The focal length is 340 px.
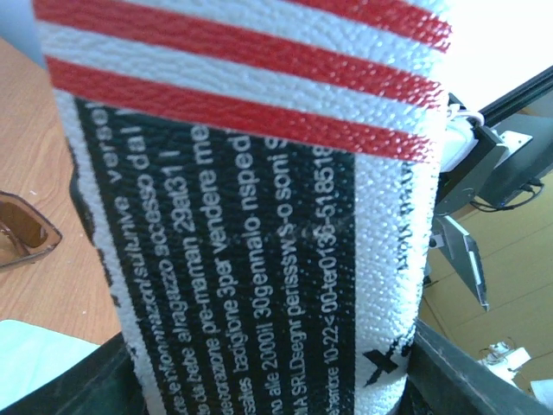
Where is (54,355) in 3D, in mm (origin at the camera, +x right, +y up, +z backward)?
(-198, -133, -303)

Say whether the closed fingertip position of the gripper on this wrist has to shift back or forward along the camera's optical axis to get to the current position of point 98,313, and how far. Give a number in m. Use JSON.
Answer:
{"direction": "forward", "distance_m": 0.266}

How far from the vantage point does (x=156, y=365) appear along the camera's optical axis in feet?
0.21

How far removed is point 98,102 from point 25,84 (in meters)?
0.54

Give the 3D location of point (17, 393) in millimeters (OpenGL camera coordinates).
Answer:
(-204, -147, -267)

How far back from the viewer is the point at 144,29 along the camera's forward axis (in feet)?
0.14

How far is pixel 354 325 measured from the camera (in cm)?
6.2

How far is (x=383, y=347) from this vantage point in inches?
2.66

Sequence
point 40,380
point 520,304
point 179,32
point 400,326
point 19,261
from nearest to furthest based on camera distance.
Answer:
point 179,32, point 400,326, point 40,380, point 19,261, point 520,304

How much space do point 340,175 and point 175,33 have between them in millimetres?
30

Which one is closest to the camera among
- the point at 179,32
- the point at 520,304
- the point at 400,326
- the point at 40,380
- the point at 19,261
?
the point at 179,32

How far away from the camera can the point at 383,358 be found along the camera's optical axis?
68mm

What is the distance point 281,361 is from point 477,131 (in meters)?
0.35

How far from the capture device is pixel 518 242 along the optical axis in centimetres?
217.6

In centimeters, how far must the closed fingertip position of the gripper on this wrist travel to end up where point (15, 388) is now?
29.1

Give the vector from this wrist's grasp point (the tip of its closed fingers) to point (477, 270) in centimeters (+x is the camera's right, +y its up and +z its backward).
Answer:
(38.1, -8.0, -53.3)

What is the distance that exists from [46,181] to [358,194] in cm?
44.9

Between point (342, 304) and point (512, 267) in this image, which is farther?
point (512, 267)

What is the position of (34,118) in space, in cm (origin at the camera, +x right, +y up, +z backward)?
(-31.3, 11.8, -43.7)

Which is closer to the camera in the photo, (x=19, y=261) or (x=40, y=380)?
(x=40, y=380)

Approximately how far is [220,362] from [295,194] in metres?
0.04

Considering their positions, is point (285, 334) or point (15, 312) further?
point (15, 312)

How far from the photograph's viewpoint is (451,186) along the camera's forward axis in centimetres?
36.9

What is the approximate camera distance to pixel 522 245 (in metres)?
2.16

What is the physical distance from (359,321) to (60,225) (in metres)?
0.41

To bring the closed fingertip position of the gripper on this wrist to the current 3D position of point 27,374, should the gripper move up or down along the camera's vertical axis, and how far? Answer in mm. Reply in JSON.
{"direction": "down", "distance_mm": 103}

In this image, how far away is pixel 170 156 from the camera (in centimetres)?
4.8
